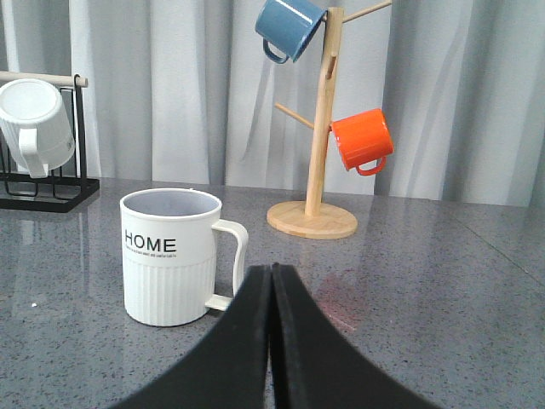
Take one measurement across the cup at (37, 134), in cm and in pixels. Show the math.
Actual size ≈ 11.7 cm
Opposite edges: (21, 79), (48, 170)
Apparent size = √((48 - 21)² + (170 - 79)²) = 95 px
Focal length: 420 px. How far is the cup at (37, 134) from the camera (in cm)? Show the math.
Distance = focal length · actual size / apparent size = 420 · 11.7 / 95 = 51.7 cm
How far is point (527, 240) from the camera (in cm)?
62.1
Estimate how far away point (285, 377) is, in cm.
6.5
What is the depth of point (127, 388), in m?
0.277
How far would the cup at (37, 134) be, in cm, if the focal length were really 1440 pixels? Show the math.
Distance = focal length · actual size / apparent size = 1440 · 11.7 / 95 = 177.3 cm
